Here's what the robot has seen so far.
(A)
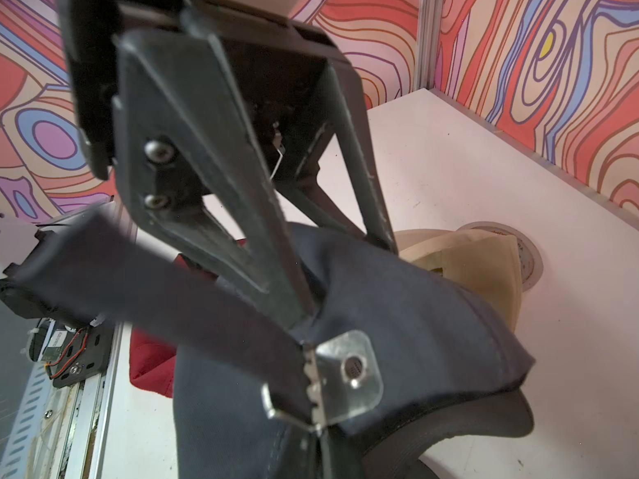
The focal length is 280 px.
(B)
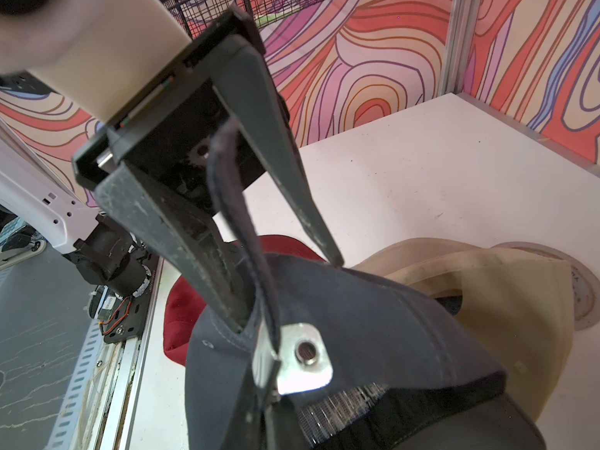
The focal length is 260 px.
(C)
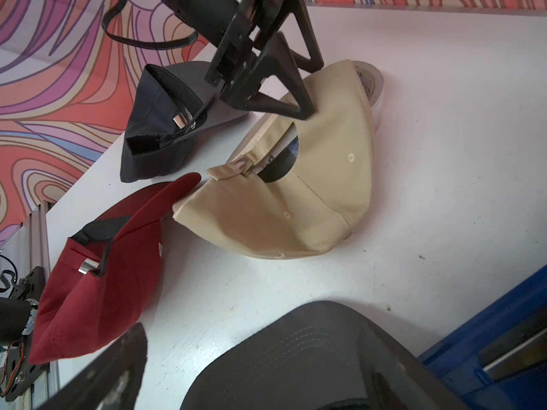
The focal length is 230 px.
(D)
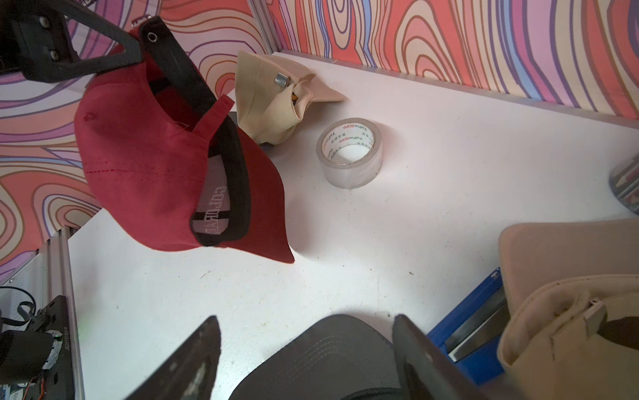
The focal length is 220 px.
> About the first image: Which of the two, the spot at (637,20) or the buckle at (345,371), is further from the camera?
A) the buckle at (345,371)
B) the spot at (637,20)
B)
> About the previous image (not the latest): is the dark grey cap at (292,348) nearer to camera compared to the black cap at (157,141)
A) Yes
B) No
A)
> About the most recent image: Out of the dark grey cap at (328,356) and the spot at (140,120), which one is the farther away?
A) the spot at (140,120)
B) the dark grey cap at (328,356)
B)
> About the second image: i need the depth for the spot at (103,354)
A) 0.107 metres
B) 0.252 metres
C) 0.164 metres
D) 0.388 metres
D)
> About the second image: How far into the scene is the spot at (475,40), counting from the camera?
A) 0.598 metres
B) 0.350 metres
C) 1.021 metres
A)
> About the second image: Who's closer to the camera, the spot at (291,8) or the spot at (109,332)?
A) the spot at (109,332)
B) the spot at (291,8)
A)
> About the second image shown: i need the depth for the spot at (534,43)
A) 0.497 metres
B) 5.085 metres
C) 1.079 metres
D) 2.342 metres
A)
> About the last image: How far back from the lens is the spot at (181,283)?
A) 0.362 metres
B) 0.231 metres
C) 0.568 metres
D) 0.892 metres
A)
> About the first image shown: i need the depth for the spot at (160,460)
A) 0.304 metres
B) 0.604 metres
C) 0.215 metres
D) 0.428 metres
A)
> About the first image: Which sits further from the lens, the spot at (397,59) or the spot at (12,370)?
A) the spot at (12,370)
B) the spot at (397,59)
B)
